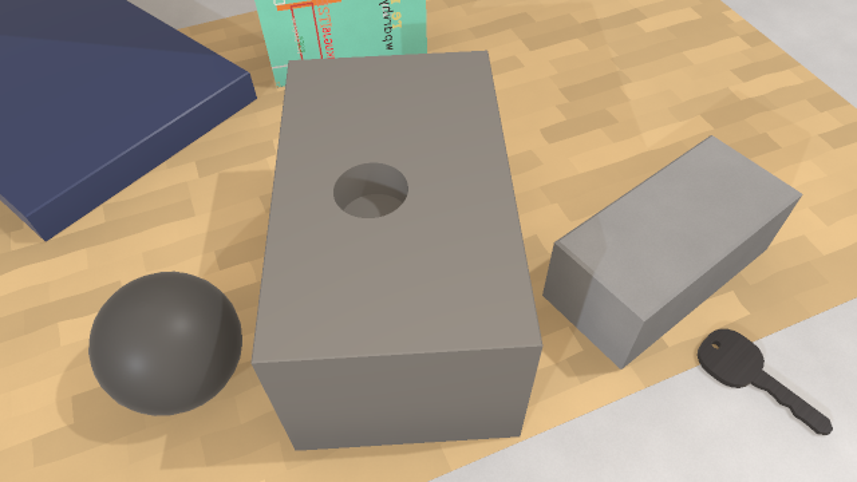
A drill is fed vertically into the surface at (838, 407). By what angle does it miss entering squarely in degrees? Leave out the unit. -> 0
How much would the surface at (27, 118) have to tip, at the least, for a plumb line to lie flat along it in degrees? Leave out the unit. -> 90
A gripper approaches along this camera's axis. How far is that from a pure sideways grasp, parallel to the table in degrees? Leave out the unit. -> 52
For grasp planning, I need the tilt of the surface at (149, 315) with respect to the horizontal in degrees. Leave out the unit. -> 10
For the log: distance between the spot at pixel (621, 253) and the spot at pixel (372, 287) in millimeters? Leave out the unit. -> 109
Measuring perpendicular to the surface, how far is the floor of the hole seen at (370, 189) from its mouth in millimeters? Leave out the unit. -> 18
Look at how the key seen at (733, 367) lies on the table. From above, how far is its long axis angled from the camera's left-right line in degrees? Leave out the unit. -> 48
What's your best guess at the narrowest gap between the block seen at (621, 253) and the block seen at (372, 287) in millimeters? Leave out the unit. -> 20
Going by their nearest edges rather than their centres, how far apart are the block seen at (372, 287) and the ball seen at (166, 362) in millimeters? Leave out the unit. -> 20
